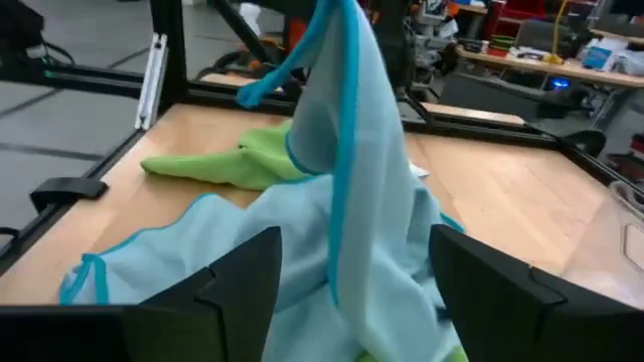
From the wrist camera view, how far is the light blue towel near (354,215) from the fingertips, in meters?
0.008 meters from the fingertips.
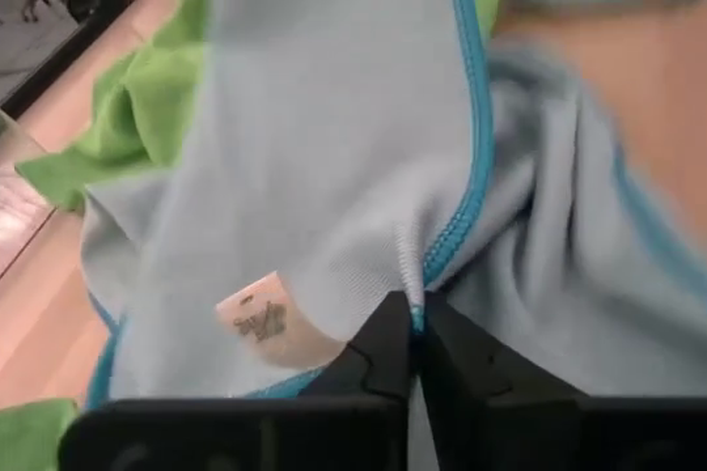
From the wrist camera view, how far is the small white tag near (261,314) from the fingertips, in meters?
0.056 meters from the fingertips.
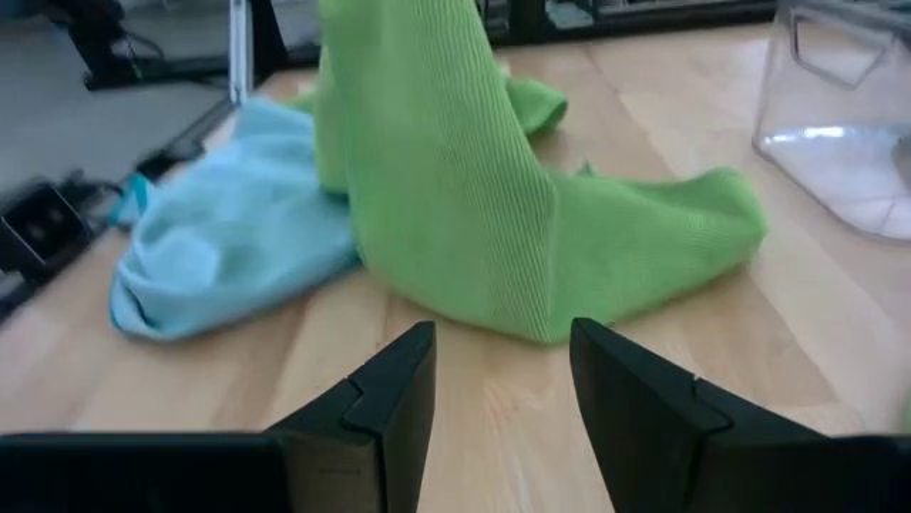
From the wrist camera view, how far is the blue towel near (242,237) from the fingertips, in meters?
0.222 meters from the fingertips.
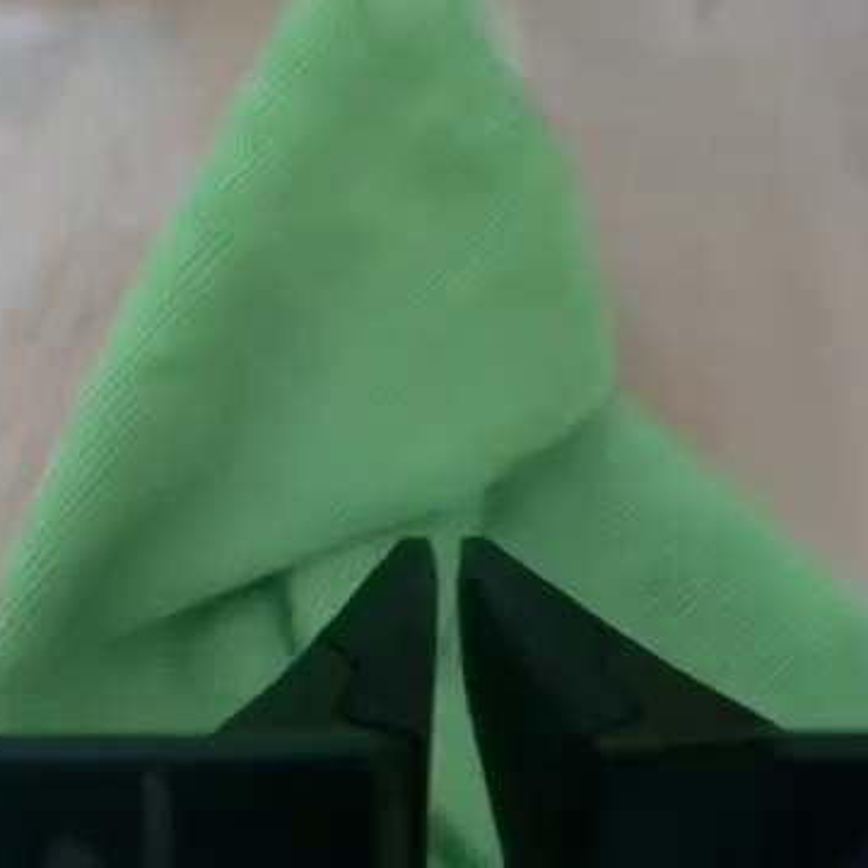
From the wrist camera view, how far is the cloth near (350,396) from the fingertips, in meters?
0.054 meters from the fingertips.
